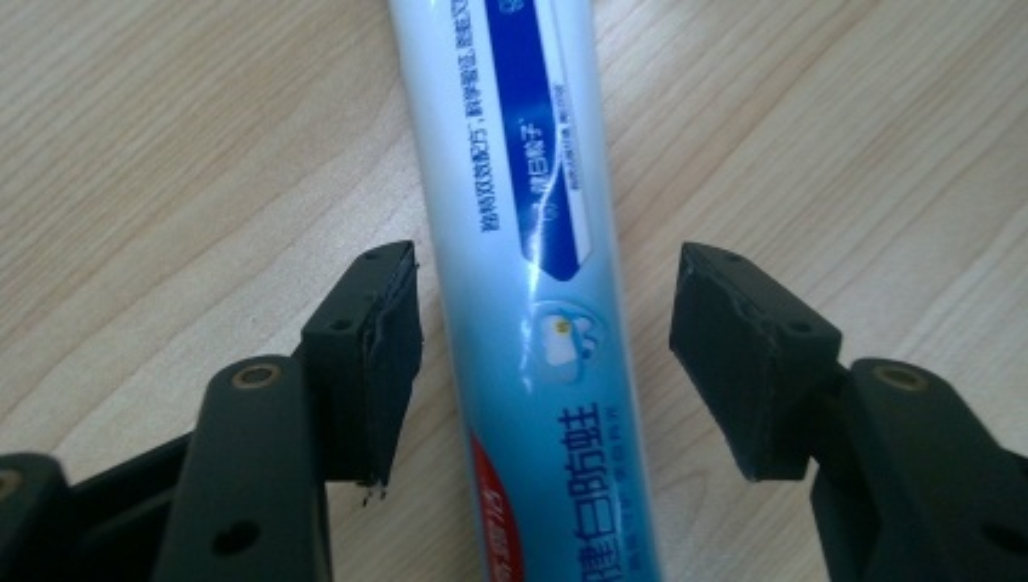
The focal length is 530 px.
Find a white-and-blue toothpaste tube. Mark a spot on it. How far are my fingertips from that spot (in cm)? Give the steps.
Where the fingertips would meet: pixel (561, 300), depth ≈ 11.2 cm
White-and-blue toothpaste tube: pixel (498, 54), depth ≈ 10.9 cm
Ahead = object depth − fingertip depth = 10.9 − 11.2 = -0.3 cm
Right of the fingertips ≈ -1.3 cm
Down from the fingertips ≈ -5.1 cm
Straight-line distance = √(ahead² + right² + down²) = √((-0.3)² + (-1.3)² + (-5.1)²) = 5.3 cm
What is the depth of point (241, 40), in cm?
13.4
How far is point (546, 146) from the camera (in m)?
0.11
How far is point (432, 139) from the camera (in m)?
0.11
